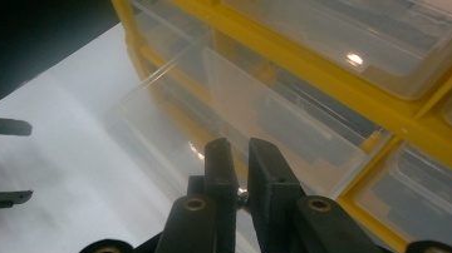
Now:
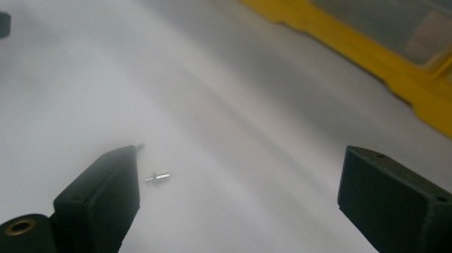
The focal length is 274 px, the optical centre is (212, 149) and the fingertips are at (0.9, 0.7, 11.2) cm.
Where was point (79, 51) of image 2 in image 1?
[78, 189]
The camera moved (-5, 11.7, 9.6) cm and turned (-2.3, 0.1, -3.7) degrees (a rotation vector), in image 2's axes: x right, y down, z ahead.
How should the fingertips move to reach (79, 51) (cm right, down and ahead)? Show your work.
Match in image 1: (78, 189)
Lens distortion: small
Corrected for the turn = (78, 189) rotated by (2.3, -0.1, 3.7) degrees = (76, 169)
Disparity in y = 169 - 51 = 118 px
Pixels from centre = 169 - 149 = 20 px
Depth = (focal length * move down - pixels from centre * move ahead) / disparity = (274 * 11.7 - 20 * 9.6) / 118 = (3205.8 - 192) / 118 = 3013.8 / 118 = 25.5 cm
Right of the camera ~ -12.6 cm
Down from the camera ~ -9.3 cm
Offset = (right, down, depth) - fingertips = (-12.6, -9.3, 25.5) - (0.9, 0.7, 11.2) = (-13.5, -10.0, 14.3) cm
Between the fingers? no
